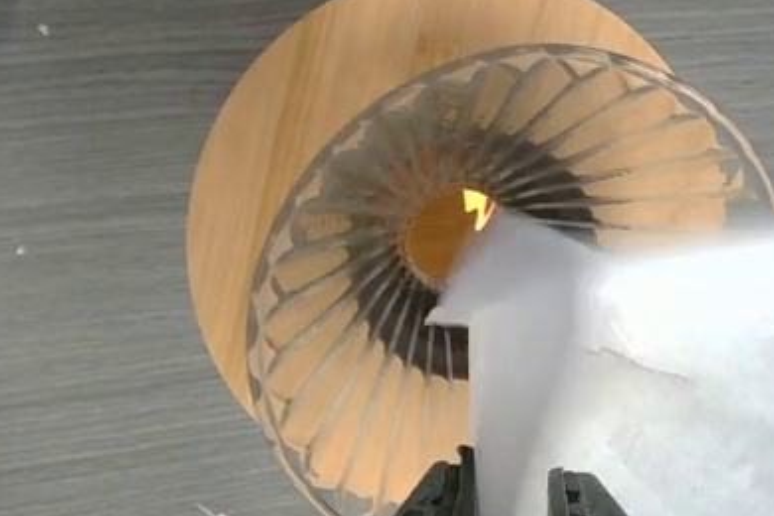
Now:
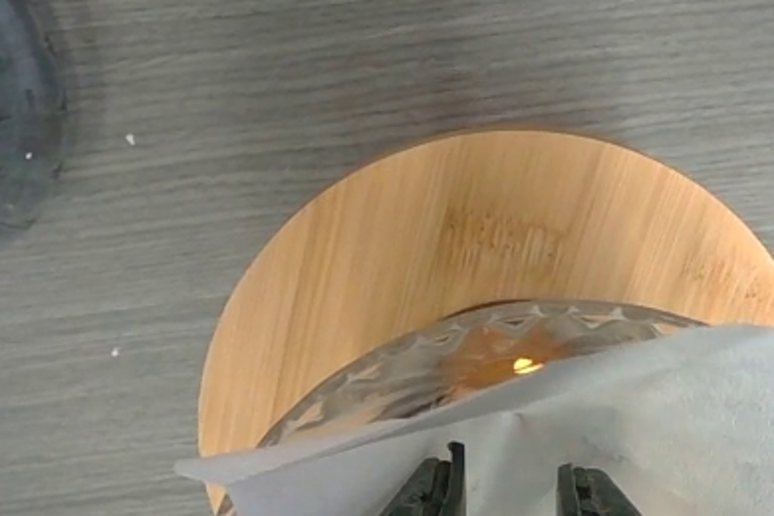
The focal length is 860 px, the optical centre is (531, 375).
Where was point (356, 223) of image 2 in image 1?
[340, 41]
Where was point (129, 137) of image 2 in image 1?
[43, 28]
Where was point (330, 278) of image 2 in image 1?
[314, 92]
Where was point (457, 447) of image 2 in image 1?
moved
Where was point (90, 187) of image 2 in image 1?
out of view
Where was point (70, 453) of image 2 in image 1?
out of view
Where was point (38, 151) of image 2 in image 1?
out of view
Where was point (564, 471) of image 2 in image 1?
moved
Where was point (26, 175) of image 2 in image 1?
out of view
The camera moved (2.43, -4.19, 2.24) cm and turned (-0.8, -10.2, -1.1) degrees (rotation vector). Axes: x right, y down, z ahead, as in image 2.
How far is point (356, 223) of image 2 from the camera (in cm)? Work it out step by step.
In image 1: (340, 41)
Lens distortion: small
Corrected for the turn = (340, 41) rotated by (0.8, 10.2, 1.1) degrees = (502, 33)
Disparity in y = 33 - 223 = -190 px
Pixels from centre = 33 - 375 = -342 px
Depth = (focal length * move down - pixels from centre * move ahead) / disparity = (860 * (-4.19) - (-342) * 2.24) / (-190) = (-3603.4 - (-766.08)) / (-190) = -2837.32 / (-190) = 14.9 cm
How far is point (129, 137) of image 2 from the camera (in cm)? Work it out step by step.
In image 1: (43, 28)
Lens distortion: small
Corrected for the turn = (43, 28) rotated by (0.8, 10.2, 1.1) degrees = (233, 34)
Disparity in x = 233 - 129 = 104 px
Pixels from centre = 233 - 531 = -298 px
Depth = (focal length * move right - pixels from centre * move ahead) / disparity = (860 * 2.43 - (-298) * 2.24) / 104 = (2089.8 - (-667.52)) / 104 = 2757.32 / 104 = 26.5 cm
